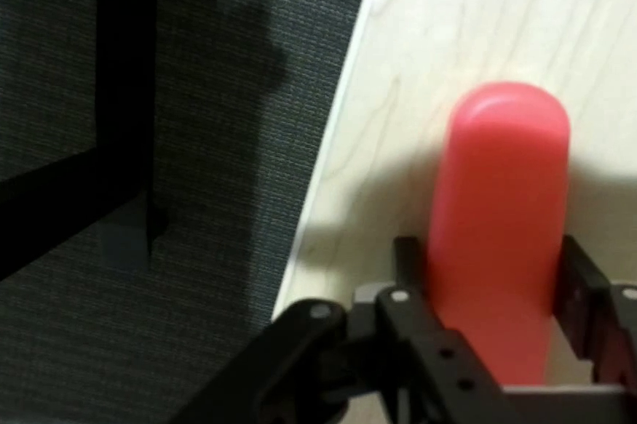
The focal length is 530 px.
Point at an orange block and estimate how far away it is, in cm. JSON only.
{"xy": [501, 228], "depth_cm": 15.2}
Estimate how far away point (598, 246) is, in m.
0.173
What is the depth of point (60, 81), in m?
0.930
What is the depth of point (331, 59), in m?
0.928
